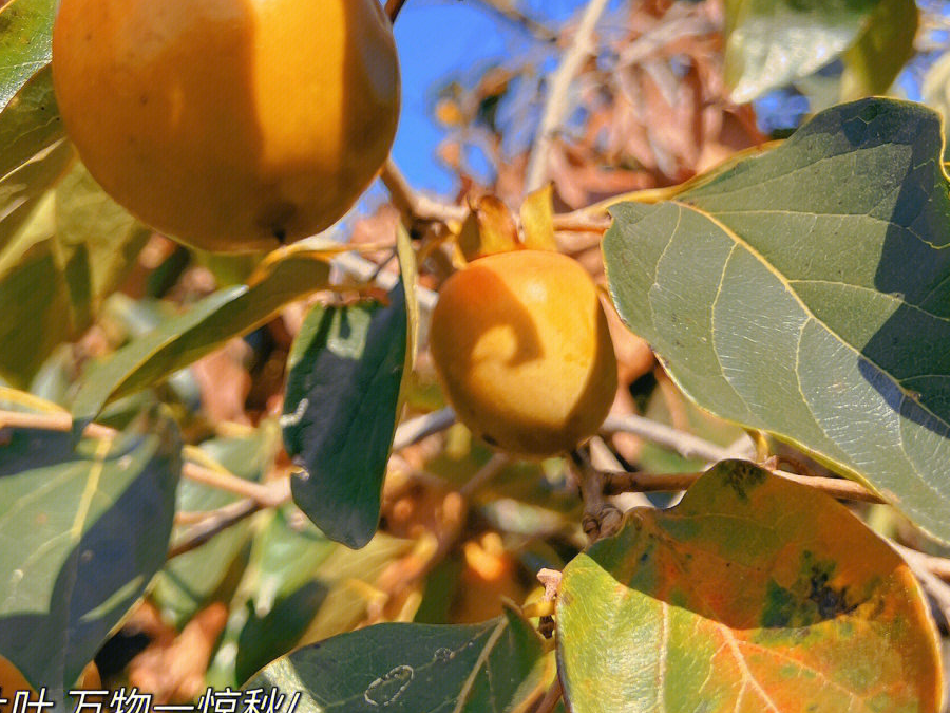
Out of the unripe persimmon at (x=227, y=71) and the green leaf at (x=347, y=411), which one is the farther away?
green leaf
